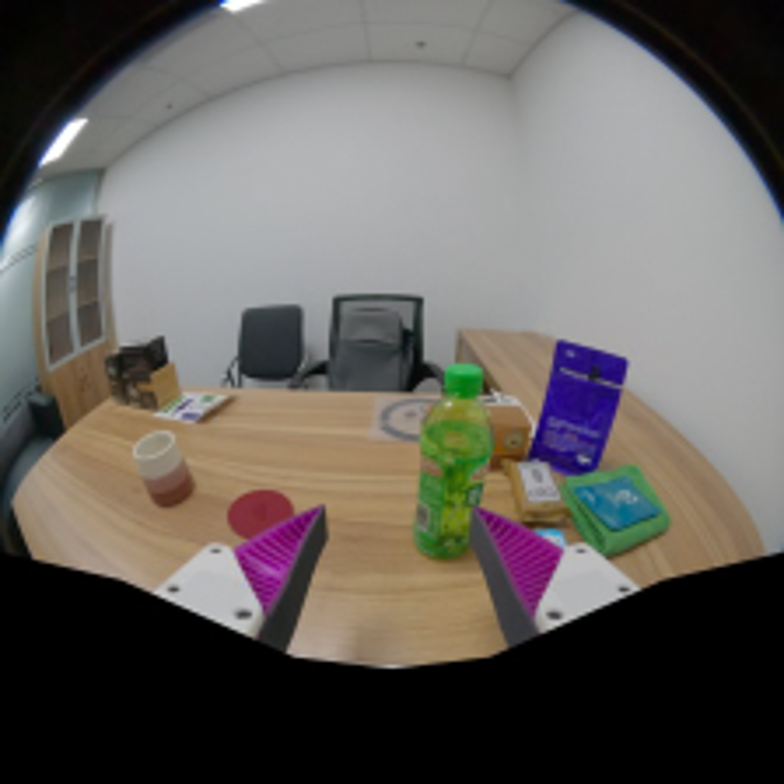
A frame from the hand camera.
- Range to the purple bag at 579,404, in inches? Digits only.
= 15.2
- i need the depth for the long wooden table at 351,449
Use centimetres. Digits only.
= 48.2
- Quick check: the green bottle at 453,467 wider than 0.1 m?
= No
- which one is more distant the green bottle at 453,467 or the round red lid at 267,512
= round red lid
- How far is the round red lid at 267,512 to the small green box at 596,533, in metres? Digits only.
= 0.401
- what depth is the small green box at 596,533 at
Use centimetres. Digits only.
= 26.7
